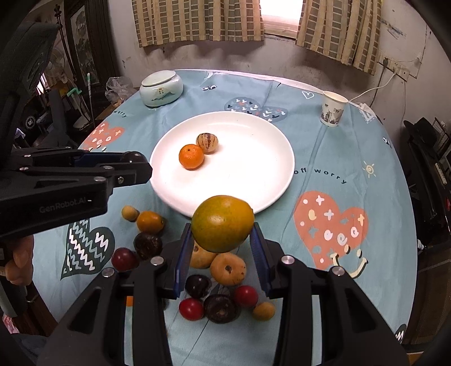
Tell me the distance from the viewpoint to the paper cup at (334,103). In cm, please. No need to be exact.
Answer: The paper cup at (334,103) sits about 33 cm away.
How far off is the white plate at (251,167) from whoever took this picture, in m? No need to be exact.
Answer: Maybe 0.31 m.
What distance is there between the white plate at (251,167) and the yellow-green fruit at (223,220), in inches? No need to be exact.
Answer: About 9 in.
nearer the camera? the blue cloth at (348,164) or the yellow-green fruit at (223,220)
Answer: It looks like the yellow-green fruit is nearer.
